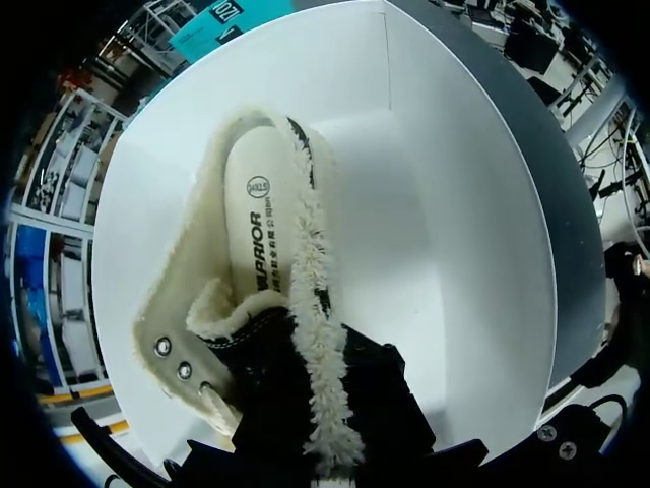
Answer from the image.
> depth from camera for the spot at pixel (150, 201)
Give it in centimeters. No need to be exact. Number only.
24
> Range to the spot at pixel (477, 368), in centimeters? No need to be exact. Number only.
15
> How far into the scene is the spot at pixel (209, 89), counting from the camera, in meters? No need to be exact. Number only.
0.13
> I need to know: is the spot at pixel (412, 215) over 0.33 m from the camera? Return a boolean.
false
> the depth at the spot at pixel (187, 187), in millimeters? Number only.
253
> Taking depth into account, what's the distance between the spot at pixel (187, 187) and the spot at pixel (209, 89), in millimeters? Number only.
169
